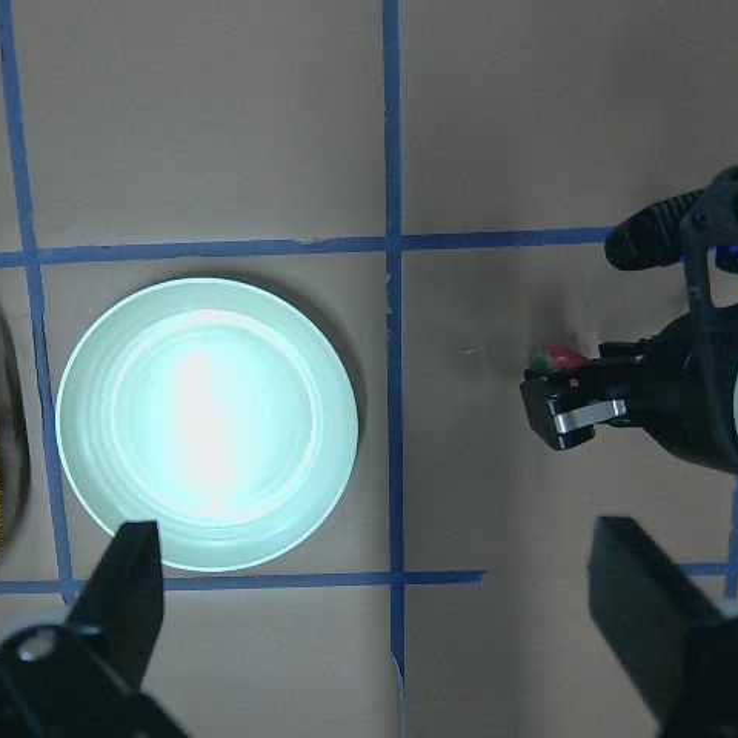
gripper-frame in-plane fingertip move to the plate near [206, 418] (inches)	3.8 to the left, 2.5 down
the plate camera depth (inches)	19.1
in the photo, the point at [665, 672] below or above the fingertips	below
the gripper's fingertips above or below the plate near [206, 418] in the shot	below
